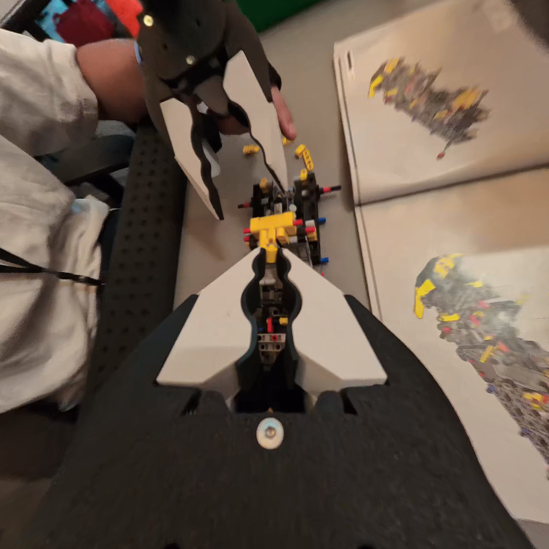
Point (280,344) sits 0.218 m from the camera.
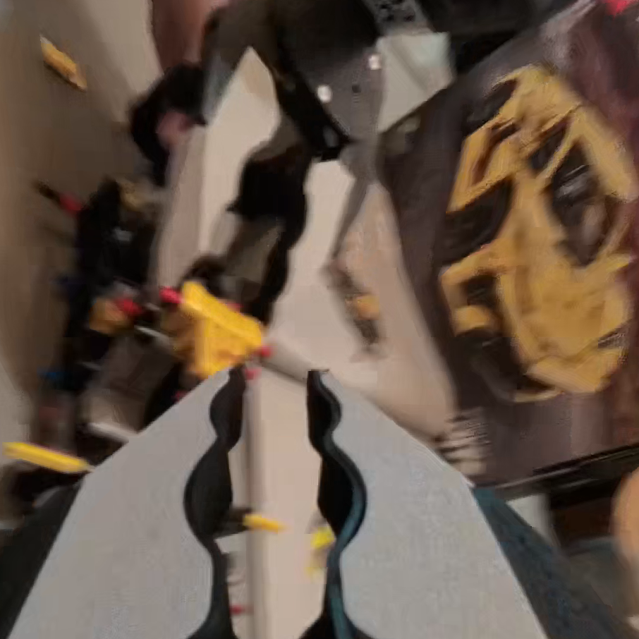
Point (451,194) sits 0.544 m from the camera.
